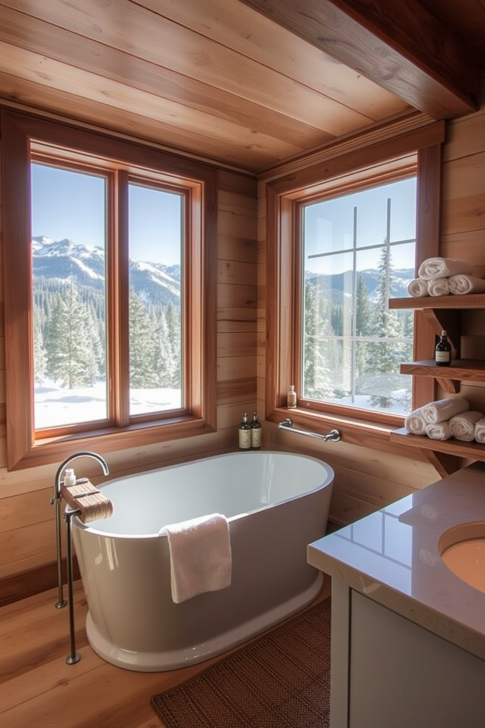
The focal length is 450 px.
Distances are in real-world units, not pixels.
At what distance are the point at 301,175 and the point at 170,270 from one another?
96 cm

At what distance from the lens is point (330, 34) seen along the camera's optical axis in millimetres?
1331

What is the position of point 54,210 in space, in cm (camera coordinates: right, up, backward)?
(-96, 79, -231)

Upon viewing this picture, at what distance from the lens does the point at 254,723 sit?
1517mm

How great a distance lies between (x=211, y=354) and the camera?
2811mm

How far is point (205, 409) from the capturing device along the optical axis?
9.21 feet

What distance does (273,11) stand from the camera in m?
1.22

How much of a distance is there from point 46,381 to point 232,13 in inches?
70.3

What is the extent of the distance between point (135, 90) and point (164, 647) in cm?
227

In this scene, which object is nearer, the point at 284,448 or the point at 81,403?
the point at 81,403

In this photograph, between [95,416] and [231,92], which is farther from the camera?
[95,416]

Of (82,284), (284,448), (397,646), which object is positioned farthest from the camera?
(284,448)

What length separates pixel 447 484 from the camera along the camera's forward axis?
4.91 feet

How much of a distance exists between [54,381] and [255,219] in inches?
63.9

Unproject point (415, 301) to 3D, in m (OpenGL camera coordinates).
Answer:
(0.65, 0.24, -1.71)

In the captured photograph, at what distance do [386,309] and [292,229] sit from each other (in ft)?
2.89

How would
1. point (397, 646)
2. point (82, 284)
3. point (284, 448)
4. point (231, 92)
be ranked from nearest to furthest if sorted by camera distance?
1. point (397, 646)
2. point (231, 92)
3. point (82, 284)
4. point (284, 448)

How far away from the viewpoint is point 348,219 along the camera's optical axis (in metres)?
2.58

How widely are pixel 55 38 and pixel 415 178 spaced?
65.4 inches

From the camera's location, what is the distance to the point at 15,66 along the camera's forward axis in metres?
1.75

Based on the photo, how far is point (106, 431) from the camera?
246 centimetres

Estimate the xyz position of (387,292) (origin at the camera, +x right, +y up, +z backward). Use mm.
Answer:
(766, 375, -2383)

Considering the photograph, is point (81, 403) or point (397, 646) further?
point (81, 403)
